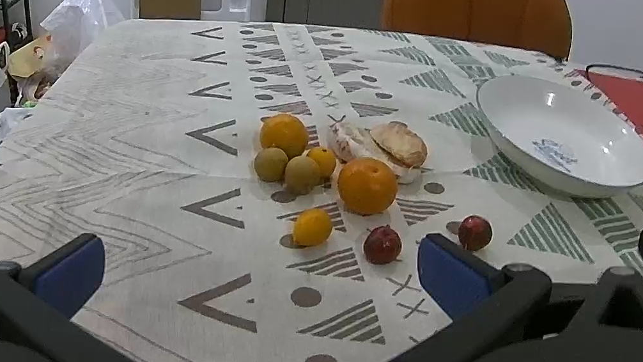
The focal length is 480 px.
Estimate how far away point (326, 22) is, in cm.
191.9
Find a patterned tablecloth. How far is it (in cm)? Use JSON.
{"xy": [140, 146], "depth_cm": 38.8}
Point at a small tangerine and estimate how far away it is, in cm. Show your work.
Location: (312, 226)
Edge pixels: (292, 229), (332, 225)
Apparent span = √((332 - 292)² + (229 - 225)²) = 40 px
Physical span ≈ 2.7 cm
Depth = focal length × physical span / apparent span = 480 × 2.7 / 40 = 32.4 cm
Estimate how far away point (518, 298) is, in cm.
7.8
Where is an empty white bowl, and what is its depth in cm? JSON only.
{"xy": [562, 132], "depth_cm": 46.0}
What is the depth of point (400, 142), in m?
0.386
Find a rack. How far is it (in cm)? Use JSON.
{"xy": [5, 4], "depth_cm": 162.3}
